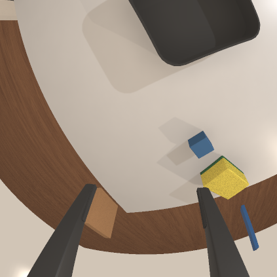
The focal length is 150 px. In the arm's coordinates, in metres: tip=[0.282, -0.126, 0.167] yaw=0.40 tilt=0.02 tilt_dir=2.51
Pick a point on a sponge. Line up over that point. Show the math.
Sponge: pixel (224, 178)
Going straight down, the gripper lands at: (154, 111)
Gap right in the image ~ 0.125 m
Gap up in the image ~ -0.109 m
Image right, in the arm's axes = (cos(yaw), sin(yaw)) = (cos(0.40), sin(0.40)) = (0.921, 0.389)
Image up, in the arm's axes = (-sin(yaw), cos(yaw)) = (-0.389, 0.921)
Move = gap right * image right + gap up * image up = 0.125 * (0.921, 0.389) + (-0.109) * (-0.389, 0.921) = (0.158, -0.052) m
New position = tip + move = (0.282, -0.126) + (0.158, -0.052) = (0.440, -0.178) m
Distance to move = sqrt(0.158**2 + (-0.052)**2) = 0.166 m
Lined up to begin with (within 0.02 m)? 0.166 >= 0.02, so no
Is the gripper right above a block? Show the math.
Block: pixel (200, 144)
Going straight down, the gripper lands at: (154, 111)
Gap right in the image ~ 0.072 m
Gap up in the image ~ -0.046 m
Image right, in the arm's axes = (cos(yaw), sin(yaw)) = (cos(0.40), sin(0.40)) = (0.921, 0.389)
Image up, in the arm's axes = (-sin(yaw), cos(yaw)) = (-0.389, 0.921)
Move = gap right * image right + gap up * image up = 0.072 * (0.921, 0.389) + (-0.046) * (-0.389, 0.921) = (0.084, -0.014) m
New position = tip + move = (0.282, -0.126) + (0.084, -0.014) = (0.366, -0.140) m
Distance to move = sqrt(0.084**2 + (-0.014)**2) = 0.085 m
Lined up (within 0.02 m)? 0.085 >= 0.02, so no
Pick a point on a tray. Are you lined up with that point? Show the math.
Tray: pixel (193, 10)
Going straight down, the gripper lands at: (154, 111)
Gap right in the image ~ 0.052 m
Gap up in the image ~ 0.145 m
Image right, in the arm's axes = (cos(yaw), sin(yaw)) = (cos(0.40), sin(0.40)) = (0.921, 0.389)
Image up, in the arm's axes = (-sin(yaw), cos(yaw)) = (-0.389, 0.921)
Move = gap right * image right + gap up * image up = 0.052 * (0.921, 0.389) + 0.145 * (-0.389, 0.921) = (-0.009, 0.154) m
New position = tip + move = (0.282, -0.126) + (-0.009, 0.154) = (0.273, 0.028) m
Distance to move = sqrt((-0.009)**2 + 0.154**2) = 0.154 m
Lined up (within 0.02 m)? 0.154 >= 0.02, so no
